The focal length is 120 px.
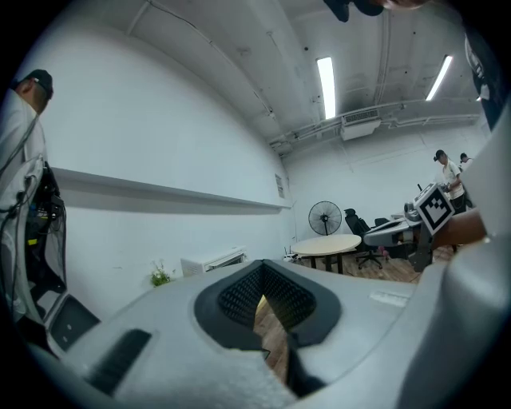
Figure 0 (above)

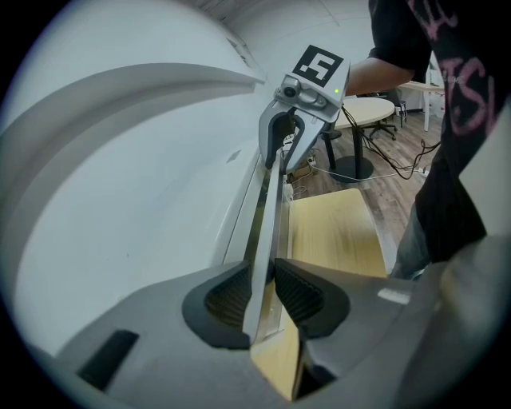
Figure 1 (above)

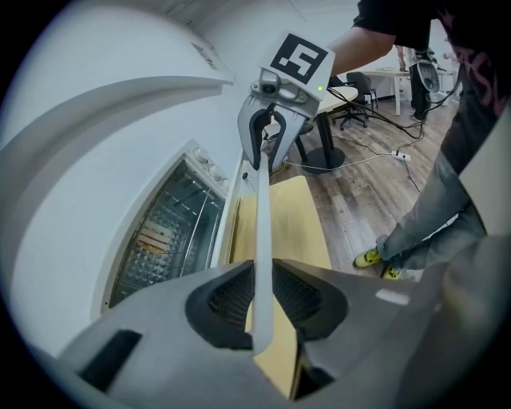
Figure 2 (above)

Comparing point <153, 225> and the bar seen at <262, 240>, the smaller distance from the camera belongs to the bar seen at <262, 240>.
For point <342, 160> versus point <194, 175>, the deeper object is point <342, 160>.
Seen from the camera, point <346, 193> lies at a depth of 99 centimeters.
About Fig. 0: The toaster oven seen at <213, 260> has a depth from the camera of 66 centimeters.
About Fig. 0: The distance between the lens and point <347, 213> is 221 centimeters.
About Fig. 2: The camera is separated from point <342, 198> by 100 centimeters.
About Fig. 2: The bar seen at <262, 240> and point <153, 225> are 31 centimeters apart.
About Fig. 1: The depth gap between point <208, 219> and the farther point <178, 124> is 31 centimeters.
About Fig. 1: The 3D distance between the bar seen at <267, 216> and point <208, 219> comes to 8 centimeters.
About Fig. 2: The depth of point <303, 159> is 155 centimeters.
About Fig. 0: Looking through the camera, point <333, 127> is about 231 centimeters away.
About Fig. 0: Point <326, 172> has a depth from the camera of 281 centimeters.
